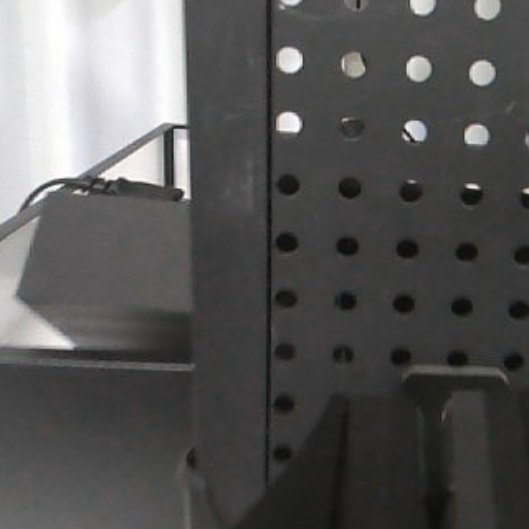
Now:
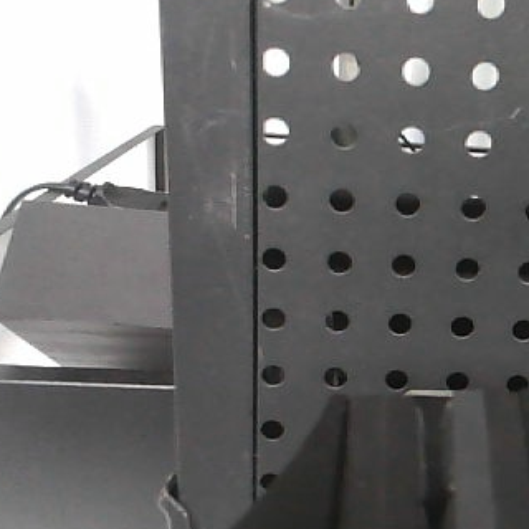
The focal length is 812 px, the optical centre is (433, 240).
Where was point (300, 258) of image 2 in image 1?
[310, 242]
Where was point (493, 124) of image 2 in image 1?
[490, 118]
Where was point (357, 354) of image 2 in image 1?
[364, 333]
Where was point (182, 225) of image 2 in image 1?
[202, 212]
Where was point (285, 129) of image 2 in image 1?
[297, 122]
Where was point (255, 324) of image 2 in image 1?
[269, 304]
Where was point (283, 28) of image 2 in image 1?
[296, 29]
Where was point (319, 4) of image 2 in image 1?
[330, 6]
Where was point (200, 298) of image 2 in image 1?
[218, 280]
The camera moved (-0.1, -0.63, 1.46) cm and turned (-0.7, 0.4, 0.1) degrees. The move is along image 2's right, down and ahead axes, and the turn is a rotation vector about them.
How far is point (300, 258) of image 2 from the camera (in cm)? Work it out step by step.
Same point in image 1: (310, 242)
Lens distortion: small
Without the rotation = (310, 242) rotated by (0.7, -0.4, -0.1) degrees = (304, 232)
Parallax in y = 232 - 258 = -26 px
Pixels from centre = 232 - 240 = -8 px
Depth = (focal length * move down - pixels from centre * move ahead) / parallax = (812 * (-0.63) - (-8) * 1.46) / (-26) = (-511.56 - (-11.68)) / (-26) = -499.88 / (-26) = 19.2 cm
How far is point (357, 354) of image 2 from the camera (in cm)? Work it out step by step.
Same point in image 1: (364, 333)
Lens distortion: small
Without the rotation = (364, 333) rotated by (0.7, -0.4, -0.1) degrees = (359, 323)
Parallax in y = 323 - 354 = -31 px
Pixels from centre = 323 - 240 = 83 px
Depth = (focal length * move down - pixels from centre * move ahead) / parallax = (812 * (-0.63) - 83 * 1.46) / (-31) = (-511.56 - 121.18) / (-31) = -632.74 / (-31) = 20.4 cm
